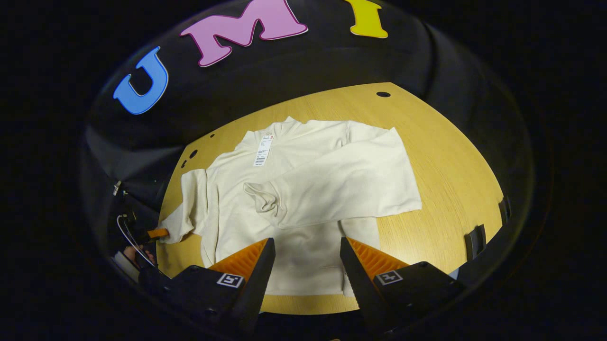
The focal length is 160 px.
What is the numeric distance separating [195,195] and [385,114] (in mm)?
645

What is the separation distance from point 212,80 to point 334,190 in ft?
1.953

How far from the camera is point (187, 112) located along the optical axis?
0.445m

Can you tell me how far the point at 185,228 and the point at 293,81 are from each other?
669mm

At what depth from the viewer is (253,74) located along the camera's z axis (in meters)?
0.409

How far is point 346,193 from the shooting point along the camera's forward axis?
0.253m

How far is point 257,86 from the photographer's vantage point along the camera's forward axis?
47.1 centimetres

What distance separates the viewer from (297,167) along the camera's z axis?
332mm

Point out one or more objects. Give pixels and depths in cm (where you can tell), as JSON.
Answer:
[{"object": "hem", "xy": [308, 289], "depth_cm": 18.0}, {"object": "garment", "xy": [303, 199], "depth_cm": 28.1}, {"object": "counter", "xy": [450, 156]}]

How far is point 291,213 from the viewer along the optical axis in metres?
0.268

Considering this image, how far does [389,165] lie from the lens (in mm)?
268

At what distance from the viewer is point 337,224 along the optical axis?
23.2cm

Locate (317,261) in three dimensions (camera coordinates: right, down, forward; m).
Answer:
(0.021, 0.158, 0.206)

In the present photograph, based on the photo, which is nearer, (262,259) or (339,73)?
(262,259)

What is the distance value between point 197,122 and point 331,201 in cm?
68.2

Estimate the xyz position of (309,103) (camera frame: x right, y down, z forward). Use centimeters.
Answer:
(2.3, -31.3, 52.9)

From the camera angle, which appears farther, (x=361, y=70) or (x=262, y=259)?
(x=361, y=70)

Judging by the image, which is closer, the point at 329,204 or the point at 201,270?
the point at 201,270
